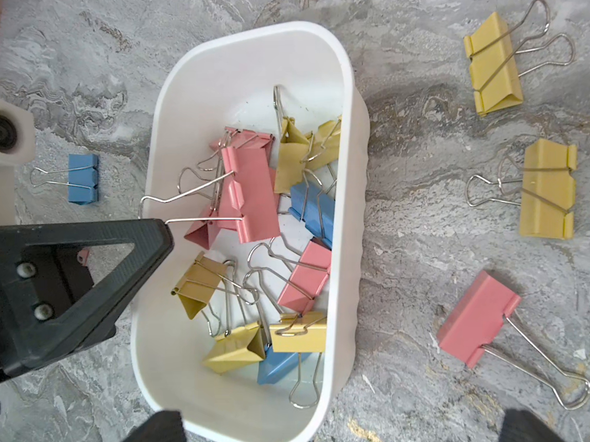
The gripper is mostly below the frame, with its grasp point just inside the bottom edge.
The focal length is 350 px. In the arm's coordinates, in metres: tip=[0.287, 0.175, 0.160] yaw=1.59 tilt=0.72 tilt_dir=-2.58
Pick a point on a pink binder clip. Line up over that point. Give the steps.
Pink binder clip: pixel (488, 304)
Where the gripper would land: (436, 346)
Error right in the image ≈ 0.030 m
Error up in the image ≈ 0.024 m
Image right, in the arm's axes = (cos(yaw), sin(yaw)) = (cos(1.59), sin(1.59)) = (-0.019, 1.000)
Image up, in the arm's axes = (-sin(yaw), cos(yaw)) = (-1.000, -0.019)
Move = error right · image right + error up · image up = 0.030 · (-0.019, 1.000) + 0.024 · (-1.000, -0.019) = (-0.025, 0.030) m
Goal = tip + move = (0.287, 0.175) + (-0.025, 0.030) = (0.262, 0.205) m
Distance to move = √((-0.025)² + 0.030²) = 0.039 m
Lined up before the move (within 0.02 m)? 0.039 ≥ 0.02, so no
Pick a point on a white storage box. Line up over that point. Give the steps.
White storage box: pixel (220, 82)
Where the gripper would land: (436, 346)
Error right in the image ≈ -0.160 m
Error up in the image ≈ 0.183 m
Image right, in the arm's axes = (cos(yaw), sin(yaw)) = (cos(1.59), sin(1.59)) = (-0.019, 1.000)
Image up, in the arm's axes = (-sin(yaw), cos(yaw)) = (-1.000, -0.019)
Move = error right · image right + error up · image up = -0.160 · (-0.019, 1.000) + 0.183 · (-1.000, -0.019) = (-0.180, -0.163) m
Goal = tip + move = (0.287, 0.175) + (-0.180, -0.163) = (0.107, 0.012) m
Distance to move = √((-0.180)² + (-0.163)²) = 0.243 m
Lined up before the move (within 0.02 m)? 0.243 ≥ 0.02, so no
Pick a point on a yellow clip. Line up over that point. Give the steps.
Yellow clip: pixel (238, 352)
Where the gripper would land: (436, 346)
Error right in the image ≈ -0.143 m
Error up in the image ≈ -0.012 m
Image right, in the arm's axes = (cos(yaw), sin(yaw)) = (cos(1.59), sin(1.59)) = (-0.019, 1.000)
Image up, in the arm's axes = (-sin(yaw), cos(yaw)) = (-1.000, -0.019)
Move = error right · image right + error up · image up = -0.143 · (-0.019, 1.000) + (-0.012) · (-1.000, -0.019) = (0.015, -0.143) m
Goal = tip + move = (0.287, 0.175) + (0.015, -0.143) = (0.302, 0.032) m
Distance to move = √(0.015² + (-0.143)²) = 0.144 m
Lined up before the move (within 0.02 m)? 0.144 ≥ 0.02, so no
